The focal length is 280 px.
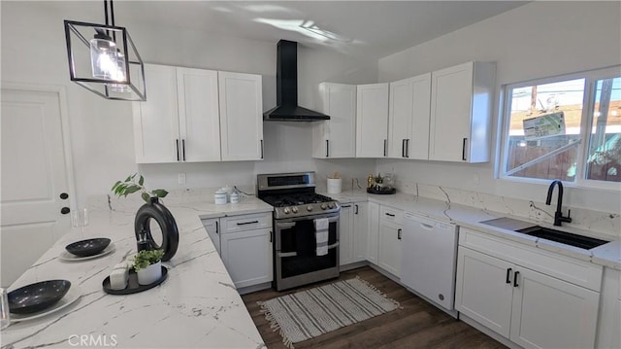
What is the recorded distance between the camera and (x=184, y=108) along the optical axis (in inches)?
113

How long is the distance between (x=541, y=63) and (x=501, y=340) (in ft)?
7.71

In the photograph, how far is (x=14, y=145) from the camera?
8.44ft

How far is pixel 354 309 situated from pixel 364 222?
1.09 meters

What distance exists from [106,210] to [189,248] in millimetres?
1737

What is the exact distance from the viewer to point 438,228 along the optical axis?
2.64m

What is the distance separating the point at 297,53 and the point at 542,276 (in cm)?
333

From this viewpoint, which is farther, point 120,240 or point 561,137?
point 561,137

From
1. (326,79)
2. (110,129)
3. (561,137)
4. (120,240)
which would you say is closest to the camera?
(120,240)

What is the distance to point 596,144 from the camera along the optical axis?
2225 millimetres

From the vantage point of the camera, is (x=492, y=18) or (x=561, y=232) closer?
(x=561, y=232)

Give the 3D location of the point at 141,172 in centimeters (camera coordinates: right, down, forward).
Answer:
(-182, -2, 303)

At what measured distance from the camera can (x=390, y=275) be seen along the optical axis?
336 cm

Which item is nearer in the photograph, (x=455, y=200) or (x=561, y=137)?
(x=561, y=137)

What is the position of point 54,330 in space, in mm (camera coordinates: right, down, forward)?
(-896, 544, 990)

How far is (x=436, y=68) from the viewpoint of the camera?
11.0 ft

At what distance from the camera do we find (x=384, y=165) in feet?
13.8

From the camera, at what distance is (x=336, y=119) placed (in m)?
3.65

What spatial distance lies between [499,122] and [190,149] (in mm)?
3122

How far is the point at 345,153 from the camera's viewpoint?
3.74 m

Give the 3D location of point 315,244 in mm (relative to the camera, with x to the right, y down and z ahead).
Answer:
(59, 778, 3145)

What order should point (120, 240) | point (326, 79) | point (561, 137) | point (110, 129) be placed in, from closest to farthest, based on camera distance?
point (120, 240) < point (561, 137) < point (110, 129) < point (326, 79)

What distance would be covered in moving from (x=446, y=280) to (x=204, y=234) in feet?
7.09
